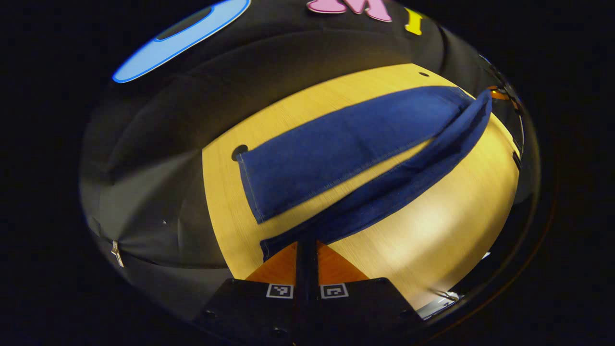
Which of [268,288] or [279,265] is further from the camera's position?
[279,265]

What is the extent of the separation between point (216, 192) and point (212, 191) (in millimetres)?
19

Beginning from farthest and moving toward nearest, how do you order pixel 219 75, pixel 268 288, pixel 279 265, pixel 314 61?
pixel 314 61 → pixel 219 75 → pixel 279 265 → pixel 268 288

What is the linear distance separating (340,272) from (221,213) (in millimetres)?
326

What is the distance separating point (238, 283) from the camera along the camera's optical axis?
0.060m

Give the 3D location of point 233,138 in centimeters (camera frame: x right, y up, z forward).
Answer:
(-21.8, 12.6, 40.5)

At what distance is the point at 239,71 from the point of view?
260 millimetres

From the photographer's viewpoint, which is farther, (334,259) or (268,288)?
(334,259)

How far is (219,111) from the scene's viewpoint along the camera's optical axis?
0.350 m

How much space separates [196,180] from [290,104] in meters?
0.404

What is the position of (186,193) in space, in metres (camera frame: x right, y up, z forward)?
(-0.404, -0.066, 0.397)

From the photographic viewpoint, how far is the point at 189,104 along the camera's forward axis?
0.253 m

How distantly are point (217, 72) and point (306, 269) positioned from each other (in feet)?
1.365

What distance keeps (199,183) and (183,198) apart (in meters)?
0.093

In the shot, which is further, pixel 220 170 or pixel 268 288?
pixel 220 170

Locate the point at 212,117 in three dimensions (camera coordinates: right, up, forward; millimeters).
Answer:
(-273, 191, 350)

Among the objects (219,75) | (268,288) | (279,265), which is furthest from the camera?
(219,75)

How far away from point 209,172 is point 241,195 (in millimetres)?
157

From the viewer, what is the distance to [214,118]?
0.361 meters

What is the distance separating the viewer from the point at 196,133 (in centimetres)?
36.0

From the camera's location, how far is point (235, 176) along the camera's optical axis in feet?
1.133

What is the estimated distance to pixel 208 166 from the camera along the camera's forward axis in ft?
1.277

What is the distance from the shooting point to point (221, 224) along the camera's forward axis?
0.993ft
